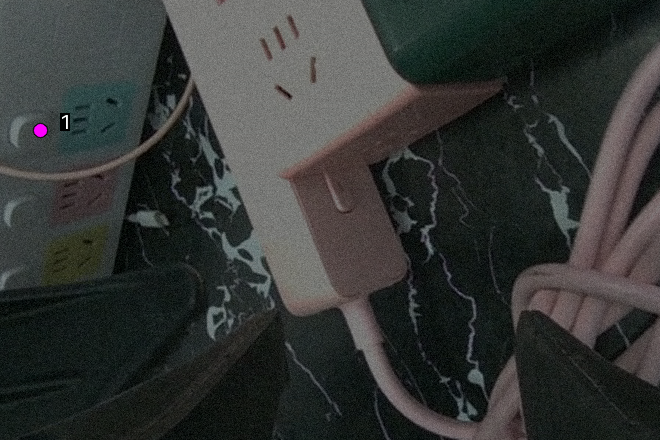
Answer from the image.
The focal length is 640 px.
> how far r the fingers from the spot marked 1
19.2 cm.
